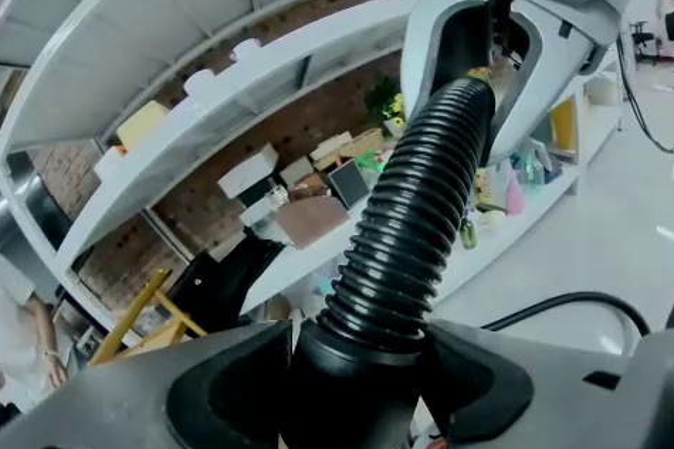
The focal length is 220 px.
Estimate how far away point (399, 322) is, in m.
0.080
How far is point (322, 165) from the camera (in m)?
0.808
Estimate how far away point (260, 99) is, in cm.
62.4
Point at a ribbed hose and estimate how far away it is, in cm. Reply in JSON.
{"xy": [407, 227], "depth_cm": 8.7}
